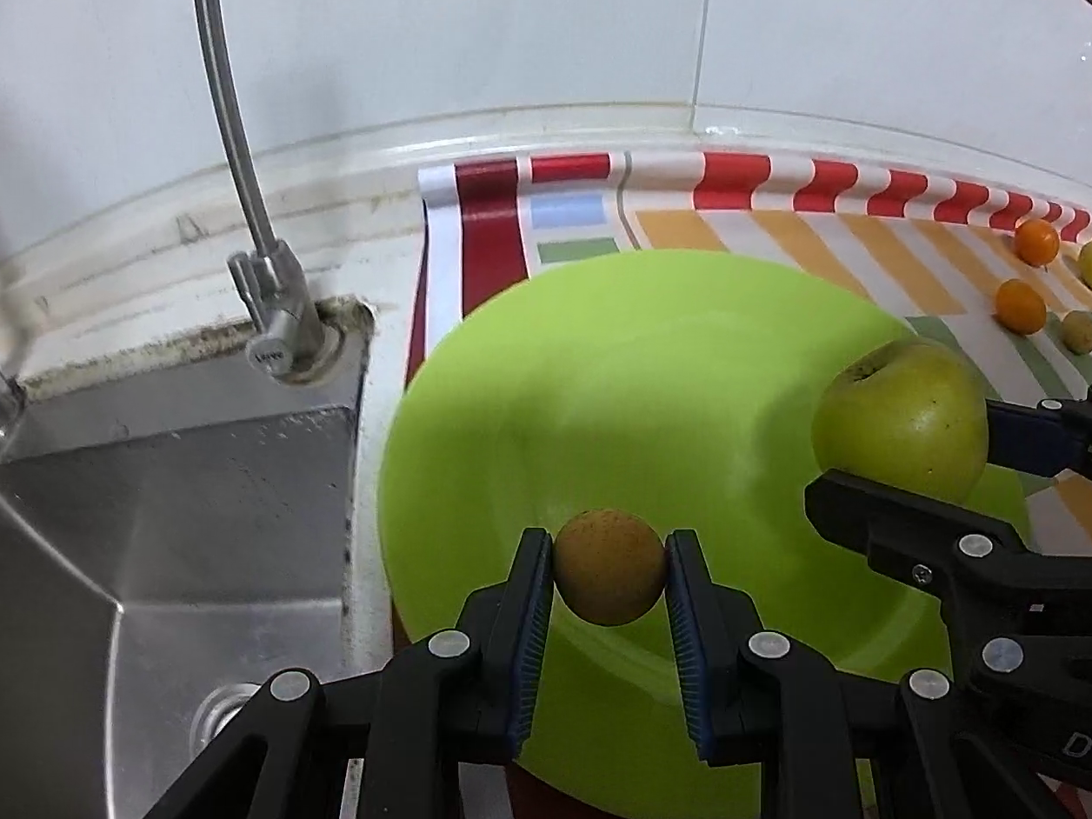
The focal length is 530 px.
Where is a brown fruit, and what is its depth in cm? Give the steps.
Pixel: (609, 566)
Edges: (610, 509), (610, 627)
Span in pixels = 627 − 509 = 118 px
True span ≈ 2.6 cm
Distance from the camera = focal length × true span ÷ span in pixels = 530 × 2.6 ÷ 118 = 11.7 cm
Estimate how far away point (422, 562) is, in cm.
13.1
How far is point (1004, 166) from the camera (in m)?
0.33
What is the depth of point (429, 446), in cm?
15.7
